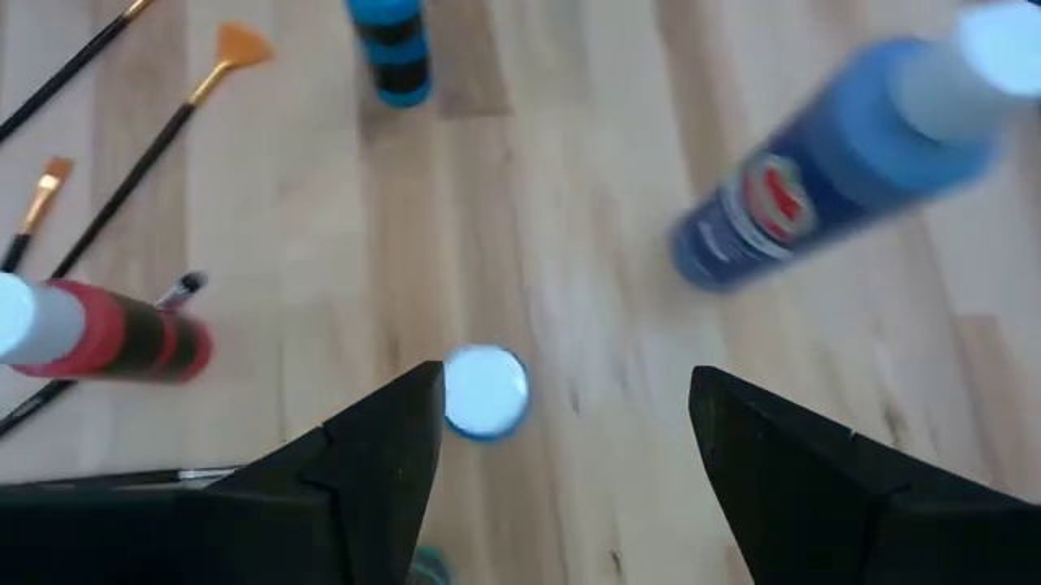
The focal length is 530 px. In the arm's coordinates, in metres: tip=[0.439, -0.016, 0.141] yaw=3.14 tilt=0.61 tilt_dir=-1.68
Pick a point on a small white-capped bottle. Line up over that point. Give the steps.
Small white-capped bottle: at (485, 390)
Going straight down, the gripper lands at: (519, 409)
Error right in the image ≈ -0.018 m
Error up in the image ≈ 0.003 m
Image right, in the arm's axes = (cos(yaw), sin(yaw)) = (cos(3.14), sin(3.14)) = (-1.000, 0.002)
Image up, in the arm's axes = (-sin(yaw), cos(yaw)) = (-0.002, -1.000)
Move = error right × image right + error up × image up = -0.018 × (-1.000, 0.002) + 0.003 × (-0.002, -1.000) = (0.018, -0.003) m
Goal = tip + move = (0.439, -0.016) + (0.018, -0.003) = (0.457, -0.019) m
Distance to move = √(0.018² + (-0.003)²) = 0.018 m
Lined up before the move (within 0.02 m)? 0.018 < 0.02, so yes
